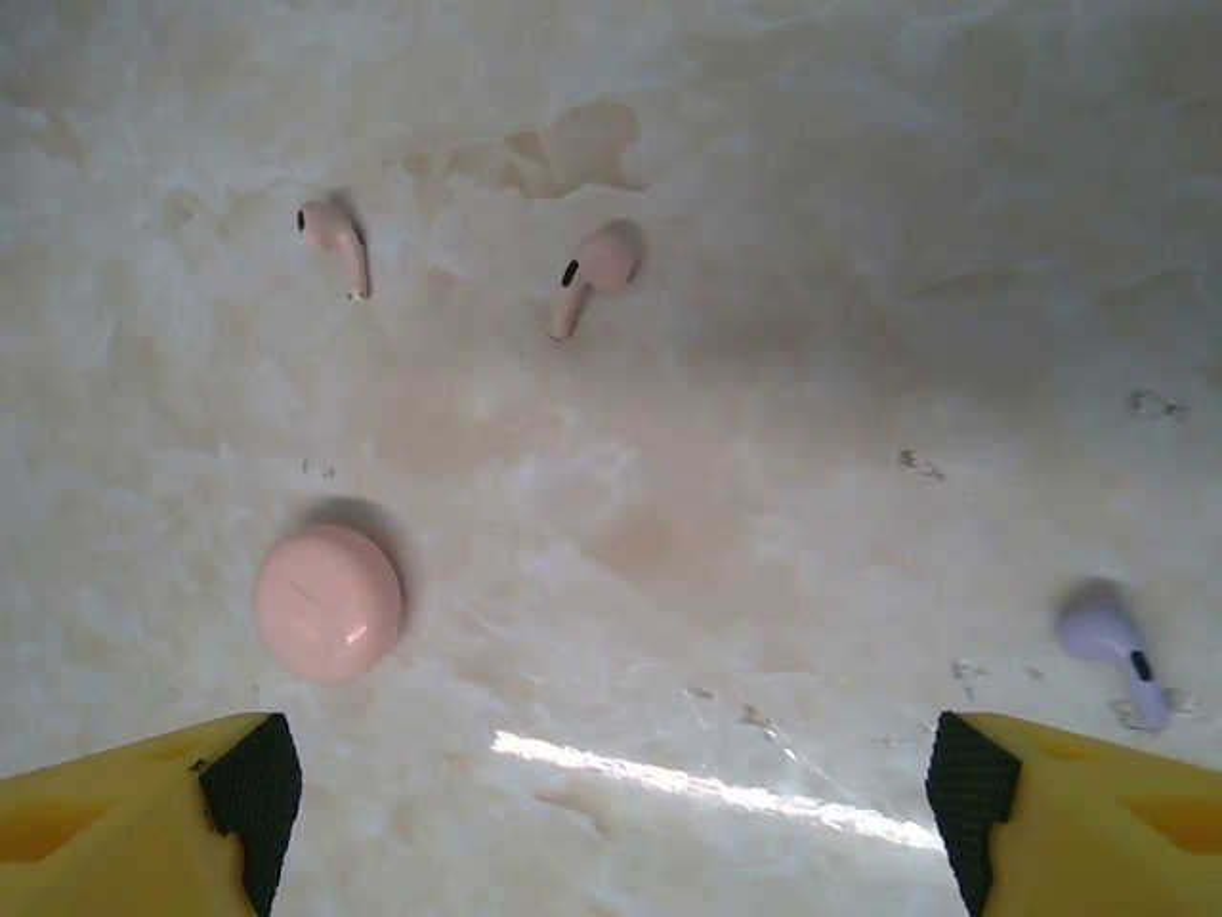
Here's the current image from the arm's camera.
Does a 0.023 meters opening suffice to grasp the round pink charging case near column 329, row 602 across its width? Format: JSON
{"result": false}
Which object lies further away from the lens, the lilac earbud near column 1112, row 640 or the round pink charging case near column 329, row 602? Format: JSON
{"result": "round pink charging case"}
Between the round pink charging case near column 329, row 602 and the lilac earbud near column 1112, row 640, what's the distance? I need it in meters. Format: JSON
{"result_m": 0.207}
